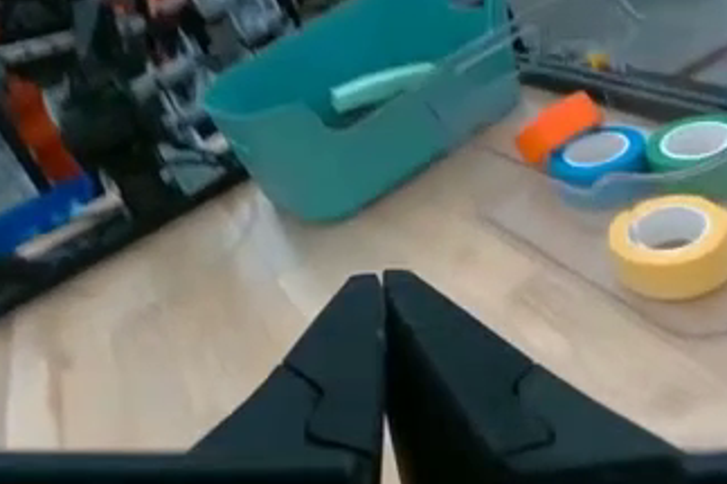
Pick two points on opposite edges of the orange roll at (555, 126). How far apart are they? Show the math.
Actual size ~ 6.3 cm
Edges: (519, 153), (594, 99)
Apparent size = sqrt((594 - 519)**2 + (153 - 99)**2) = 92 px
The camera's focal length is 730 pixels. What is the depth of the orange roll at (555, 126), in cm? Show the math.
Depth = focal length * actual size / apparent size = 730 * 6.3 / 92 = 50.0 cm
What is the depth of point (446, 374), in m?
0.073
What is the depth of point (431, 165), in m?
0.635
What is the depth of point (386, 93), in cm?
71.9
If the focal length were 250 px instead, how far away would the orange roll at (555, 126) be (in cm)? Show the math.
Depth = focal length * actual size / apparent size = 250 * 6.3 / 92 = 17.1 cm
